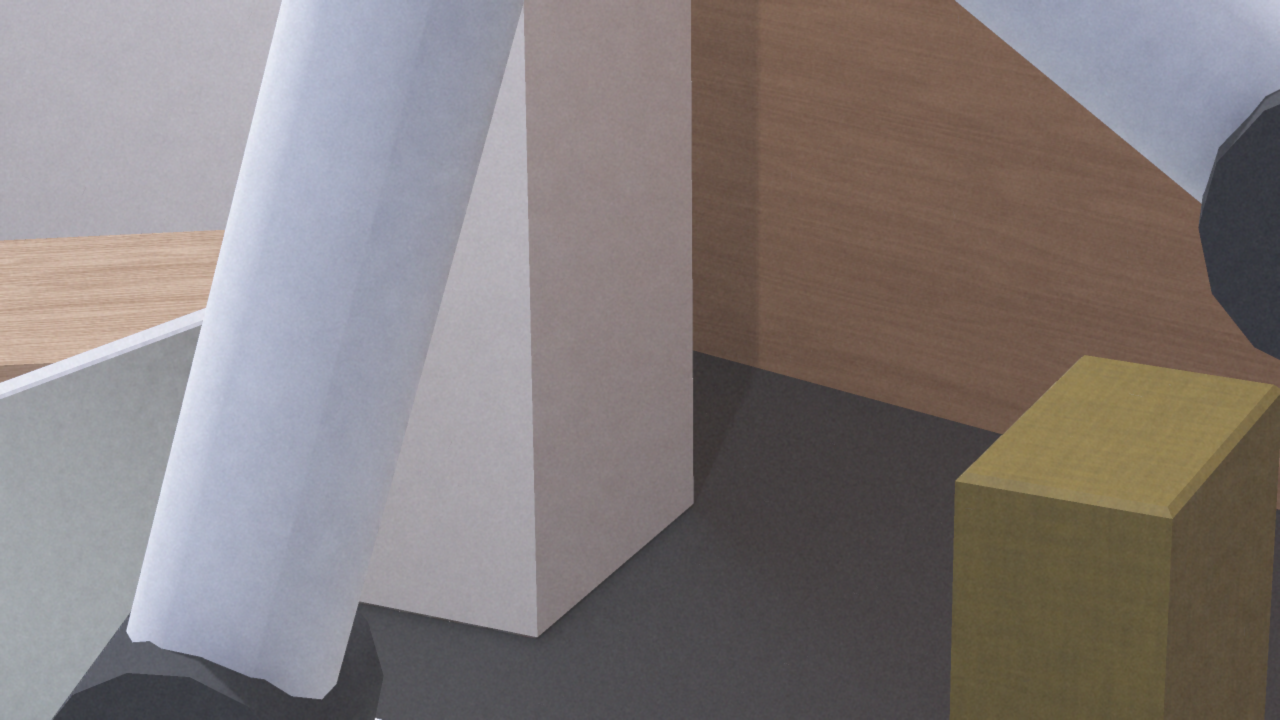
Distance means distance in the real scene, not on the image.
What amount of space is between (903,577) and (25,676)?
223.5 centimetres

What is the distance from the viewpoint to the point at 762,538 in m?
3.529

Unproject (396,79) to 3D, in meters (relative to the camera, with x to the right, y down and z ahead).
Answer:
(-0.066, -0.076, 1.000)

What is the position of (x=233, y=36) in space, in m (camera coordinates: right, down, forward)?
(-0.356, -0.283, 3.250)

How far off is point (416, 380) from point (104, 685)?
12.6cm

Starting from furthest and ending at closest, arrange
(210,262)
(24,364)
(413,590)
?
(413,590), (210,262), (24,364)

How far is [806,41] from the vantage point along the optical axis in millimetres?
3775

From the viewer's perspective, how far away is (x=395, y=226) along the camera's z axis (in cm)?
102.1

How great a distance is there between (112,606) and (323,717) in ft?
0.663

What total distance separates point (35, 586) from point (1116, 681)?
28.66 inches

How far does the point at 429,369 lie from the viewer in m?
3.277

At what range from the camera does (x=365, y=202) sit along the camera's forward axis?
1015 mm

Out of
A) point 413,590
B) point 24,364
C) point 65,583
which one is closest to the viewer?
point 65,583

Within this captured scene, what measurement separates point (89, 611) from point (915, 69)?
2.502 metres

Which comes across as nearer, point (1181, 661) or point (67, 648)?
point (67, 648)

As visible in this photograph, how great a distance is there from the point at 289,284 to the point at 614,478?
2399 millimetres

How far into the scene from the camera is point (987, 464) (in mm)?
1831

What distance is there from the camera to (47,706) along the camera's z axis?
127.1 cm

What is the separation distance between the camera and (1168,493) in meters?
1.796

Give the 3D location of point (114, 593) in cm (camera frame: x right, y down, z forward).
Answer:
(-18.0, 8.0, 127.5)

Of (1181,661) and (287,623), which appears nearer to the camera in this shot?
(287,623)

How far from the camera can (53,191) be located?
11.137 ft
